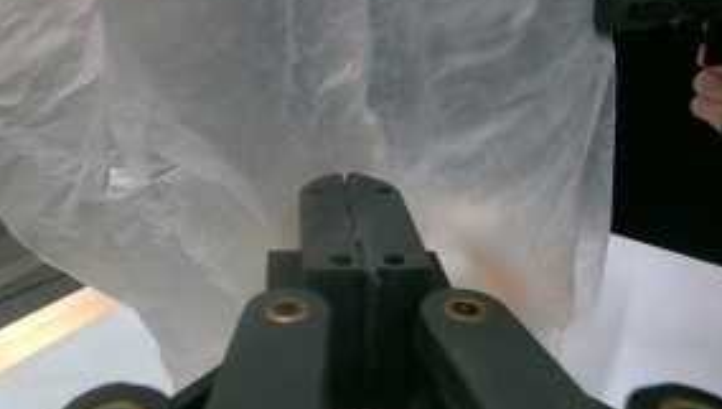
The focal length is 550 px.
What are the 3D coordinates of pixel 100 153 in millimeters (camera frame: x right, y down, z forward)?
(-71, -14, 142)

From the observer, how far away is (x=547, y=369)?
0.209 ft

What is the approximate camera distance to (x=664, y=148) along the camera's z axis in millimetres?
1102

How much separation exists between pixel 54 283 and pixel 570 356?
5.169 ft

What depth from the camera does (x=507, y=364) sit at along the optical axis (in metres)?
0.064

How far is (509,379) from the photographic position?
0.202 ft

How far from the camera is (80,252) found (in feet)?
0.494

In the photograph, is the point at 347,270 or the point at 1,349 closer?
the point at 347,270

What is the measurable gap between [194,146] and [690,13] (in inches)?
12.61

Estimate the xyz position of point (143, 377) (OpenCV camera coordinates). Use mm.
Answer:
(-157, 125, 385)

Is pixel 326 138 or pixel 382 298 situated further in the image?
pixel 326 138

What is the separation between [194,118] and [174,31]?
0.074ft

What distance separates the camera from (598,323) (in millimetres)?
493

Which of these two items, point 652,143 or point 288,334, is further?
point 652,143

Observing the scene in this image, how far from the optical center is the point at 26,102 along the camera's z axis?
0.138 meters

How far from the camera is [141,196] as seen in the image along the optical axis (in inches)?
5.63

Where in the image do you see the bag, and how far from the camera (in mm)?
[263,72], 143 mm
